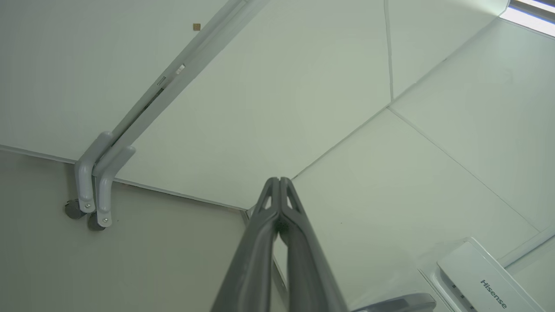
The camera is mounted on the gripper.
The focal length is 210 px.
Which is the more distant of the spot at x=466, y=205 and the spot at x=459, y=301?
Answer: the spot at x=466, y=205
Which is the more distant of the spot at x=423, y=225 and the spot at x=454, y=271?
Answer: the spot at x=423, y=225
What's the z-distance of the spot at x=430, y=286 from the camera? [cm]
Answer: 39.1cm
